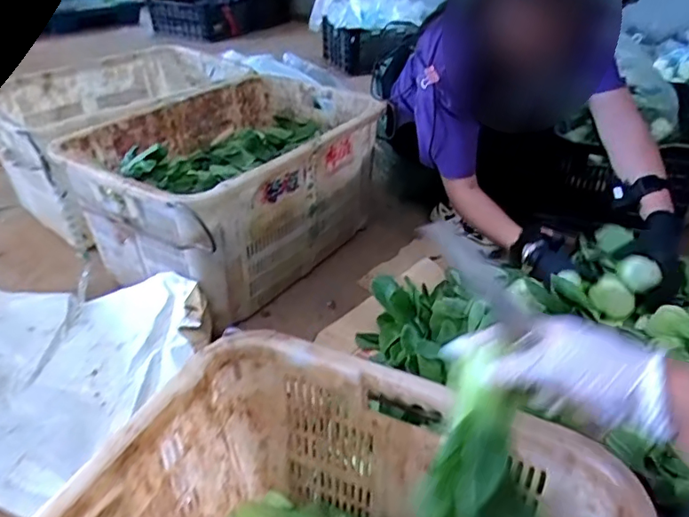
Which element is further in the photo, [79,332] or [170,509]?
[79,332]

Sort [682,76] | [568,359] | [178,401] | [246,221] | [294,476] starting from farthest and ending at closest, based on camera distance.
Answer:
[682,76] → [246,221] → [294,476] → [178,401] → [568,359]

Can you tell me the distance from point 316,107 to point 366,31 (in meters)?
1.166

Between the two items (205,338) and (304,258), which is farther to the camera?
(304,258)

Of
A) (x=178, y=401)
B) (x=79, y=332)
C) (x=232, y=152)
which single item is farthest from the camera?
(x=232, y=152)

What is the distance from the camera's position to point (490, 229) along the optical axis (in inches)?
41.98

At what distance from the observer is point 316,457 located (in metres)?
0.687

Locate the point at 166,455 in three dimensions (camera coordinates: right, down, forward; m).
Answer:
(-0.187, 0.206, 0.564)

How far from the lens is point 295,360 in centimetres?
61.0

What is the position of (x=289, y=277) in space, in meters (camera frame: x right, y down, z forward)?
(-0.126, 0.043, 1.219)

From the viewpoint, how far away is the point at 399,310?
0.898 metres

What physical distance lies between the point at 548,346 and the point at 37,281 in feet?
4.268

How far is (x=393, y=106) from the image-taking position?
1.263 meters

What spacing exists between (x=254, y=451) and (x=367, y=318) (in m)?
0.448

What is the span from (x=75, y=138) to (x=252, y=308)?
51.1 cm

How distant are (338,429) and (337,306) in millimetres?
612

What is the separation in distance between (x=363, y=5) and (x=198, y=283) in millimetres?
1825

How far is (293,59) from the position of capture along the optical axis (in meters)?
2.140

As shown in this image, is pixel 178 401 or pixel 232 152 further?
pixel 232 152

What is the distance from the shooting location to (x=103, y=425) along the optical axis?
0.944m

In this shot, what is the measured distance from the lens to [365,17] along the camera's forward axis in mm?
2392

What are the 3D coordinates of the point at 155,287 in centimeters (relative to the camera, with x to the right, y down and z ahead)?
(-39.7, 6.1, 113.2)

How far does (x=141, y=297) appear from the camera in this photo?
113.7 cm
